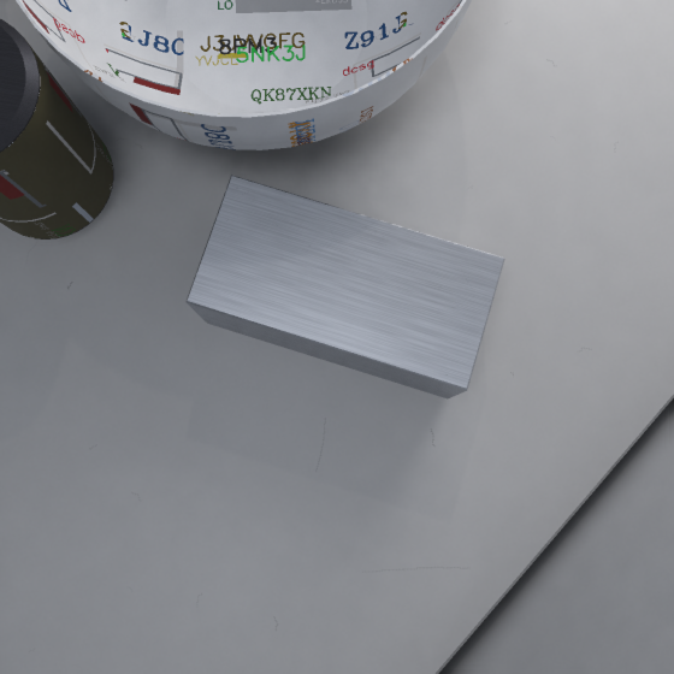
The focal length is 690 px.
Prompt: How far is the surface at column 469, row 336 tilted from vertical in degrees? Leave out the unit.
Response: 90

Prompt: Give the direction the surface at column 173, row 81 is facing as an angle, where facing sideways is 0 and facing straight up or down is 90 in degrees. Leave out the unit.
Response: 52

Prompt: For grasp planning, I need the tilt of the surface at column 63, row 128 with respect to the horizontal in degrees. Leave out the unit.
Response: 90

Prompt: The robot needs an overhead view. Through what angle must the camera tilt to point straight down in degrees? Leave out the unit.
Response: 9

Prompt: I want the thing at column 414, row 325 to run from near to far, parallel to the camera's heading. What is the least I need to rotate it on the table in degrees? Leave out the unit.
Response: 74

